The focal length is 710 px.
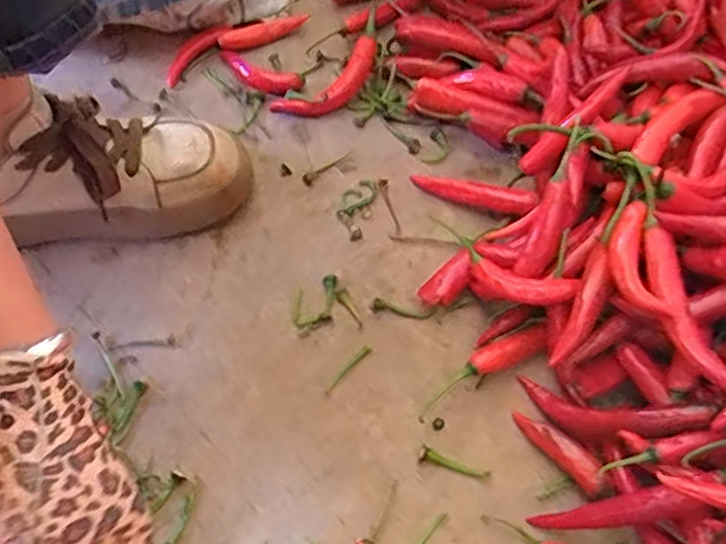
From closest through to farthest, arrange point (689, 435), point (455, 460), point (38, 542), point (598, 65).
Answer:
point (38, 542), point (689, 435), point (455, 460), point (598, 65)

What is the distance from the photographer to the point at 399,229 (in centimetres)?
56.0

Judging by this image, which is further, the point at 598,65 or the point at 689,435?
the point at 598,65

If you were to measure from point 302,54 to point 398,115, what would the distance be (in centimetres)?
10.7

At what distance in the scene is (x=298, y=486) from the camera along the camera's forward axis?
0.465m

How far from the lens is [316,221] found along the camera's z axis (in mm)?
568

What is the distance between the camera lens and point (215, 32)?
0.649 metres

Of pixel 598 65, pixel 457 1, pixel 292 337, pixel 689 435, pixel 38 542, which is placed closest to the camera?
pixel 38 542

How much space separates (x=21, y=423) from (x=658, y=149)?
418 mm

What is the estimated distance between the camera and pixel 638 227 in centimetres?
46.5

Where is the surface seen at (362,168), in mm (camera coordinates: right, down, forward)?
(-1, -85, 589)

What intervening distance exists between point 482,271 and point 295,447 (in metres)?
0.175

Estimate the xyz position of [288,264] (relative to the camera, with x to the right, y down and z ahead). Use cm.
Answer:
(-5.7, -0.6, 54.7)

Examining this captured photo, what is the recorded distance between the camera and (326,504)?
1.506ft

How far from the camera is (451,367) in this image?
0.506 metres

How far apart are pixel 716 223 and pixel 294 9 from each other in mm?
415

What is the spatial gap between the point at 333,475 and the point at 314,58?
0.367 metres

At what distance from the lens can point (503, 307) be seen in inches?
20.52

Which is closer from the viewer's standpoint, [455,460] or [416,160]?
[455,460]

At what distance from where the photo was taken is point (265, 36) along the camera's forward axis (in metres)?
0.657

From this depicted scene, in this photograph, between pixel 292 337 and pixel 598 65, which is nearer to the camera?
pixel 292 337

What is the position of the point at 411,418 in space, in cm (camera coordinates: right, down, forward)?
(3.3, 10.0, 48.6)

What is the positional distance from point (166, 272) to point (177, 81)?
7.78 inches
